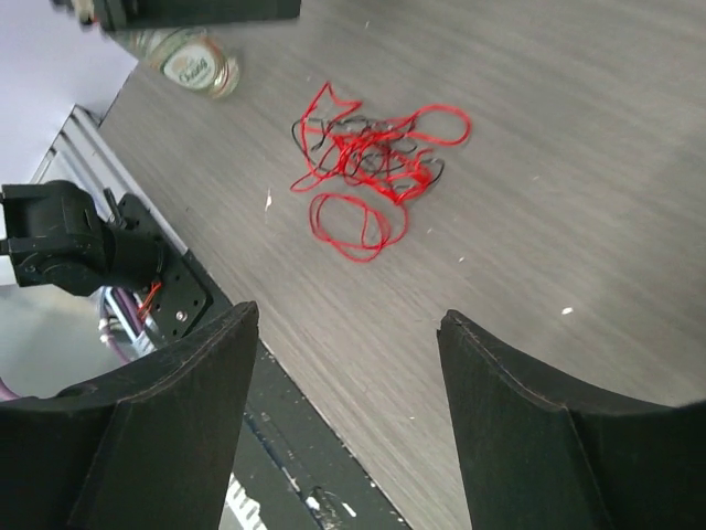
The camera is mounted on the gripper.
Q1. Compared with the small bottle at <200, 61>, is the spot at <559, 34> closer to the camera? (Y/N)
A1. Y.

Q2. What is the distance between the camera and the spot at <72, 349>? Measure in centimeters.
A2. Around 53.4 cm.

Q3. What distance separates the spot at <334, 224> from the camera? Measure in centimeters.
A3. Around 38.0 cm.

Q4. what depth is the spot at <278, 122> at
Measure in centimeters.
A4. Around 42.8 cm.

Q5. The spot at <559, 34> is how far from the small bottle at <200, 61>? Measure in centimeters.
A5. Around 31.7 cm.

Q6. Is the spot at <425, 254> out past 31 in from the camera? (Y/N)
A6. N.

